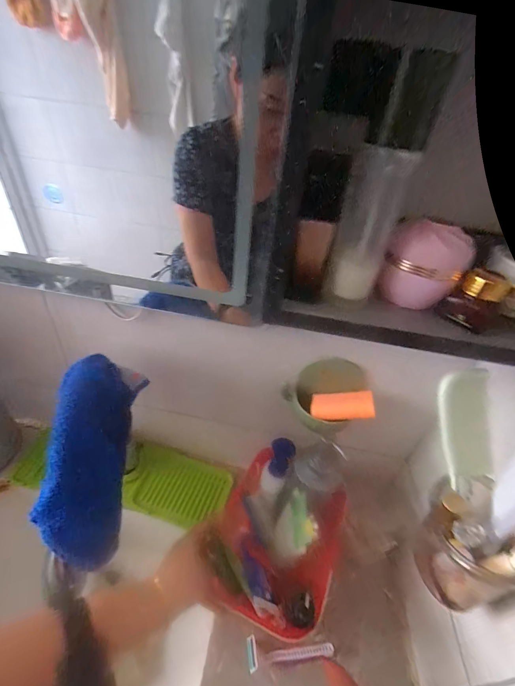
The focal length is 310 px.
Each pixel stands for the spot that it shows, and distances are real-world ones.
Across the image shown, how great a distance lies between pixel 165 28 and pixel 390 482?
5.192 feet

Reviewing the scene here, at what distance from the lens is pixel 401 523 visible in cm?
49.6

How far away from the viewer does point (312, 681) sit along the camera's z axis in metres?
0.397

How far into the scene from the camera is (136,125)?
6.885ft

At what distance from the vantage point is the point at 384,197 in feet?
0.738

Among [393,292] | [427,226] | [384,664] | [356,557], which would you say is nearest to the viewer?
[427,226]

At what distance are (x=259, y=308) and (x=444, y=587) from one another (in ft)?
1.121

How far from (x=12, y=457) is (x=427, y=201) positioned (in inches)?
27.81

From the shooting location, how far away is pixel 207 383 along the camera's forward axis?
20.05 inches

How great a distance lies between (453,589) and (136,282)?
466 mm

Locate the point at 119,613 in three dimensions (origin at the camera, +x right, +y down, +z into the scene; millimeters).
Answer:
(-132, 260, 298)

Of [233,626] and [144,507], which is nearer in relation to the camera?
[233,626]

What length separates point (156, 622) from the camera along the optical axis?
0.309m

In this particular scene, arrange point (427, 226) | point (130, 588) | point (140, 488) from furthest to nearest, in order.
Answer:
point (140, 488) → point (130, 588) → point (427, 226)

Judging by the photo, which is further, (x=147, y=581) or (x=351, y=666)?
(x=351, y=666)

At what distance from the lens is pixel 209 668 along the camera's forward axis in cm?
40.7

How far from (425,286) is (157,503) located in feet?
1.773

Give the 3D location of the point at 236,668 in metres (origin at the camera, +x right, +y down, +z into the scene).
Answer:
(-0.028, 0.428, 0.409)

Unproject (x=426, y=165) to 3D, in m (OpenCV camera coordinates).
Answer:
(0.117, -0.123, 0.216)

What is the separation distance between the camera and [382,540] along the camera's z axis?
0.499m

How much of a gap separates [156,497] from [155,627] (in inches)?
10.13

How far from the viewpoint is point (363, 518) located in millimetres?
518

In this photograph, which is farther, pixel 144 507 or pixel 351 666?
pixel 144 507
